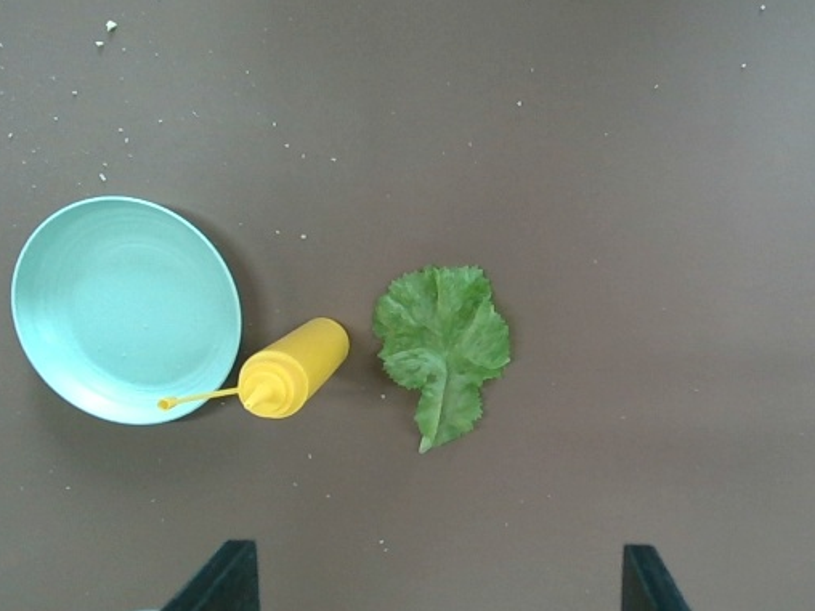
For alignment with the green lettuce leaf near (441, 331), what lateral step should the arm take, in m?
Estimate: 0.025m to the left.
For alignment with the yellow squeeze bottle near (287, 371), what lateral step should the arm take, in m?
Estimate: 0.119m to the left.
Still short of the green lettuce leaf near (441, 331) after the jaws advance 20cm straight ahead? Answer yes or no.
Yes.
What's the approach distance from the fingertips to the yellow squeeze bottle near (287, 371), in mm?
Looks like 252mm.
